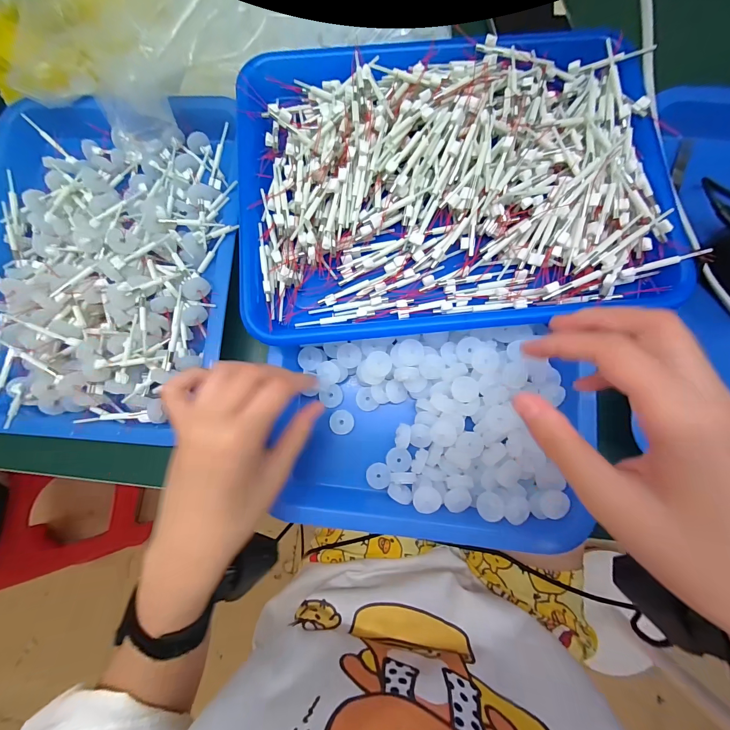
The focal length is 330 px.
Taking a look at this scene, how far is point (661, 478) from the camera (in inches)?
5.07

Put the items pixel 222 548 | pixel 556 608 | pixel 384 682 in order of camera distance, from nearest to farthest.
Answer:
pixel 222 548
pixel 384 682
pixel 556 608

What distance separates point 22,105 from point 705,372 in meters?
0.569

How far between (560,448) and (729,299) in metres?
0.234

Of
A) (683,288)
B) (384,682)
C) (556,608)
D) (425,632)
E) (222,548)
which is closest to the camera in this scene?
(222,548)

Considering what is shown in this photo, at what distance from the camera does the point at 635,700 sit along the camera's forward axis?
57.8 cm

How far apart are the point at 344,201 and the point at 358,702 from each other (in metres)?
0.369

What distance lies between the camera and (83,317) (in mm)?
283

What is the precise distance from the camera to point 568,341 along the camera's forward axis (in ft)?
0.534

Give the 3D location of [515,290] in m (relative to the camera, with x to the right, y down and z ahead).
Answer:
(0.117, -0.058, 0.256)

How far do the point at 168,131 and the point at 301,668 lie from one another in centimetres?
50.4

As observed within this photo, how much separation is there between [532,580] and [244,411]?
0.406 metres

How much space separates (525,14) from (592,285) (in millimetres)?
543

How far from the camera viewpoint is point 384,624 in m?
0.349

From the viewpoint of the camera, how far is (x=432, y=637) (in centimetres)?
33.5

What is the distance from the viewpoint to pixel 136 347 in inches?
10.91

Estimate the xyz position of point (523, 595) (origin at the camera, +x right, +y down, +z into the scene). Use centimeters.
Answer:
(19.1, 27.7, 39.5)

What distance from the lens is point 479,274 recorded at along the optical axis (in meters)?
0.260

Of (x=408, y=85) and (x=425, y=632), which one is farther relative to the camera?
(x=425, y=632)

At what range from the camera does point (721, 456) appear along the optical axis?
0.117 metres

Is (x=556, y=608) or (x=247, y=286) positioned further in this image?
(x=556, y=608)

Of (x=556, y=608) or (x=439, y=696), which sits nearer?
(x=439, y=696)

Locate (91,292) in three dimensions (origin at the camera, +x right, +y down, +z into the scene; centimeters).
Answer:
(-23.3, -6.1, 28.0)
